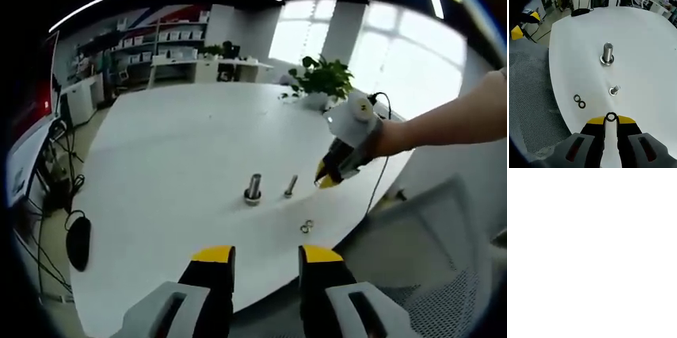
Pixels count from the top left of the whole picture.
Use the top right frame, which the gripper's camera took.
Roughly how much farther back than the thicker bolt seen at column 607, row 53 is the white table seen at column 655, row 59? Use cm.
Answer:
Depth difference is 3.6cm.
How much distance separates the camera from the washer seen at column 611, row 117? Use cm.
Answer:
Estimated at 12.9cm.
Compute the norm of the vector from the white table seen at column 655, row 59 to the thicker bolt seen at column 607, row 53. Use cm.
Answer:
About 19.3cm apart.
